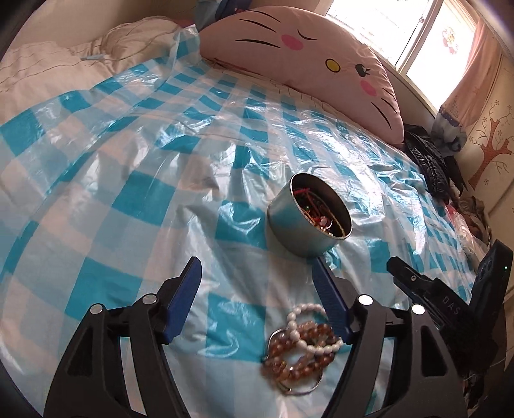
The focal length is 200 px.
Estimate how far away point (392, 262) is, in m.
0.163
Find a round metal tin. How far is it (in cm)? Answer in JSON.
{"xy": [308, 221], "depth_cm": 19.1}
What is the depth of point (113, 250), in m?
0.136
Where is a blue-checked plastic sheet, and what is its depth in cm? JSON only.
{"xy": [128, 192], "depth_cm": 17.5}
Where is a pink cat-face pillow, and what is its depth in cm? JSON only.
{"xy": [305, 58], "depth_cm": 61.5}
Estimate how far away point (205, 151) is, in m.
0.256
